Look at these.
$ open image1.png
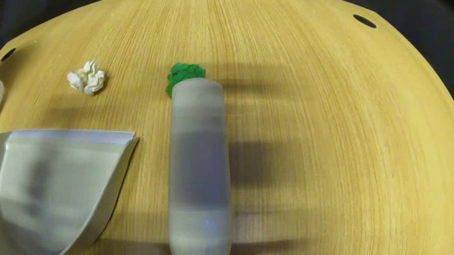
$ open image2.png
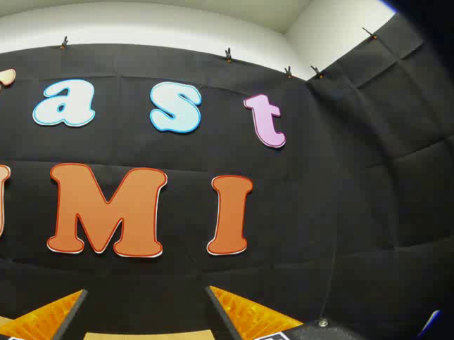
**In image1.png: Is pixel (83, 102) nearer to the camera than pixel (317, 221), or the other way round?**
Pixel (317, 221)

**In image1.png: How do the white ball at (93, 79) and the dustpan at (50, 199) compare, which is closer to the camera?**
The dustpan

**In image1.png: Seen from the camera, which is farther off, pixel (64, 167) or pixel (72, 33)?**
Pixel (72, 33)

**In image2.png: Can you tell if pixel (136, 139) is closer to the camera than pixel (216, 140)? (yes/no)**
Yes

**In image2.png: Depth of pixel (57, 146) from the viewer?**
Approx. 51.0 centimetres

